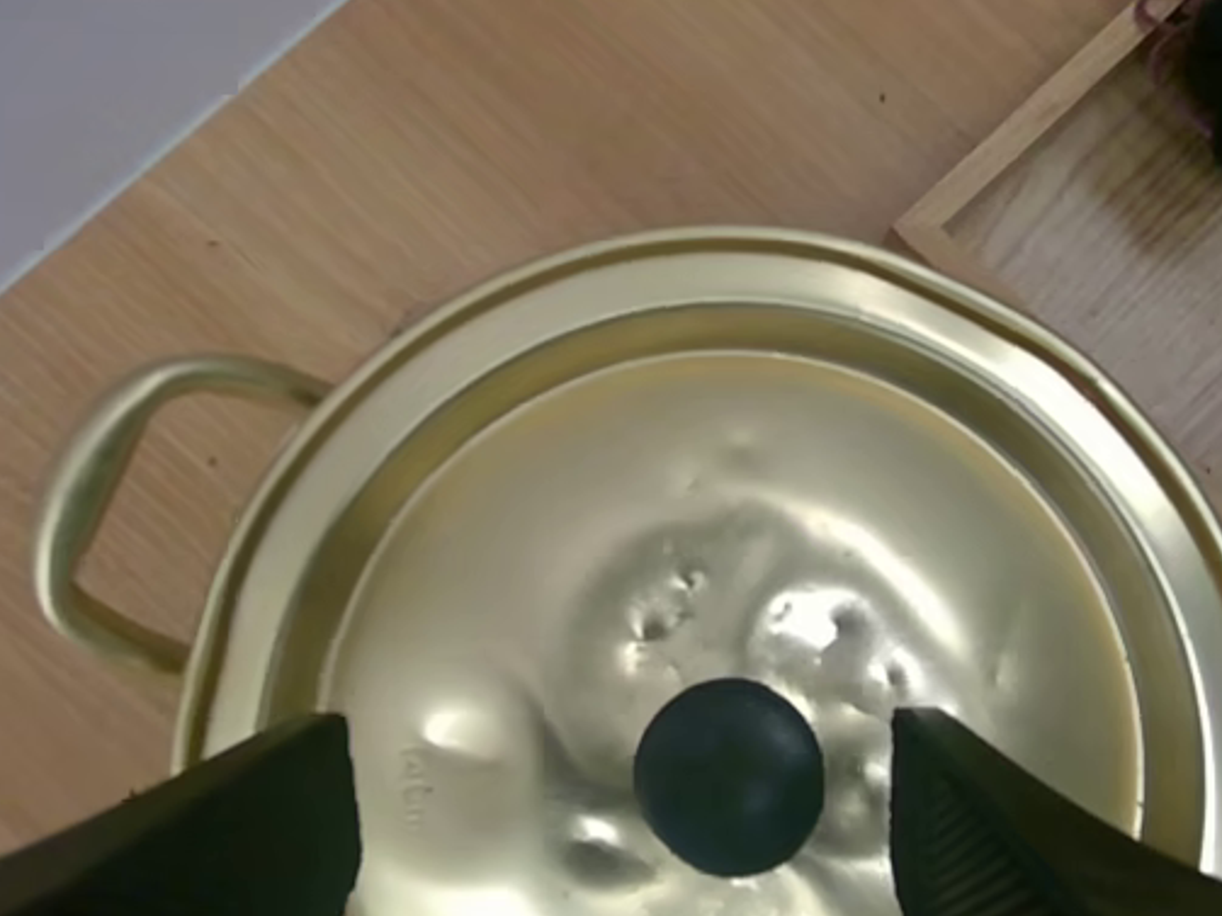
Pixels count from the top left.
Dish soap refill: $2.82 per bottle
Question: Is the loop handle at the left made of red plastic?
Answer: No, it's gold-coloured metal.

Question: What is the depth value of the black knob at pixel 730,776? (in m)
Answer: Roughly 0.118 m from the viewpoint.

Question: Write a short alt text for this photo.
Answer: A gripper reaches toward a lidded metal pot on a wooden surface, seen from above.

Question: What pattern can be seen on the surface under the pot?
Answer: Wood grain with small dark specks

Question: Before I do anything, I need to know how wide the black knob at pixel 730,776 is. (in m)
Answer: roughly 0.025 m

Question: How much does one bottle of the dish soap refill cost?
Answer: $2.82

